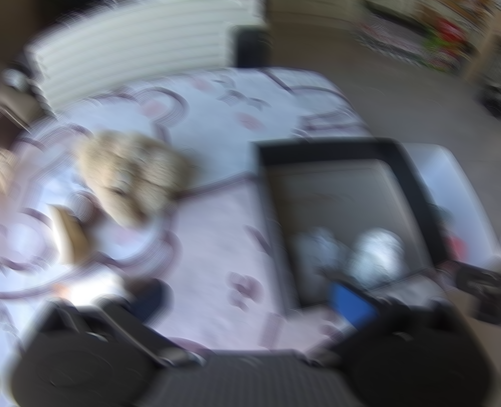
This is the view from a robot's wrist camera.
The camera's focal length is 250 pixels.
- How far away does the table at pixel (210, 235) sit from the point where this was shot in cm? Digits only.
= 28.0
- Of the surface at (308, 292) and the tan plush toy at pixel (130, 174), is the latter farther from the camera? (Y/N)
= Y
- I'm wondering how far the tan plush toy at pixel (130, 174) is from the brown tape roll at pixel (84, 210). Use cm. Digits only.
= 8.3
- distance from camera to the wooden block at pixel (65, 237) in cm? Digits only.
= 22.9
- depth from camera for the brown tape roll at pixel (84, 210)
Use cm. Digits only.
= 26.2
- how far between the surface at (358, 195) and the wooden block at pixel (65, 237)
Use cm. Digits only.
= 37.2
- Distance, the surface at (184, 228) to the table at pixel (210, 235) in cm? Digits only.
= 3.2
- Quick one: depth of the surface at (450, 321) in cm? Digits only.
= 6.4
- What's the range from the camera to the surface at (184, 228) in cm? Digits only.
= 28.3
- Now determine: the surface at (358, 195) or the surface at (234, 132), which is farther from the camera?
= surface at (234, 132)
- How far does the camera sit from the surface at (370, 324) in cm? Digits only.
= 7.1
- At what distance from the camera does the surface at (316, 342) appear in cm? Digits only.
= 22.4
